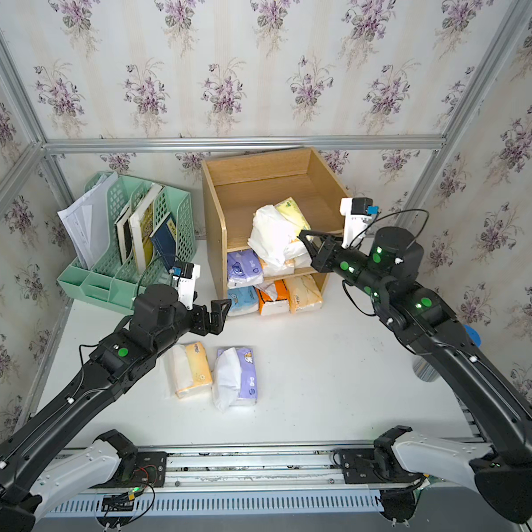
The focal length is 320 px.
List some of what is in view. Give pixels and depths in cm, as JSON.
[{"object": "dark blue book", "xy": [164, 237], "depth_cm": 103.0}, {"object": "yellow cover book", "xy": [142, 221], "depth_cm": 91.8}, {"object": "white paper stack", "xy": [87, 221], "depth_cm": 93.1}, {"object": "white cover book", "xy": [123, 224], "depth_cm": 97.4}]
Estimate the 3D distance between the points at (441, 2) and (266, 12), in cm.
40.0
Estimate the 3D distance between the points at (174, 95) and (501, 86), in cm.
82.6
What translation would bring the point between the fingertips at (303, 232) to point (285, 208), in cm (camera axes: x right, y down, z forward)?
-3.1, -5.6, 3.2
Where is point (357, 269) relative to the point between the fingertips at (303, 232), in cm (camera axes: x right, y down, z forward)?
7.3, 7.4, -10.1
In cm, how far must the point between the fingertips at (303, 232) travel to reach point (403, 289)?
22.6
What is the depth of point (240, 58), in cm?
82.7
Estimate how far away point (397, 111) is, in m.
0.923
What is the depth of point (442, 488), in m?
0.733
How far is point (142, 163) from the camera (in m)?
1.039
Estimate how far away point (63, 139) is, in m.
0.952
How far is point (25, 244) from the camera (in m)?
0.924
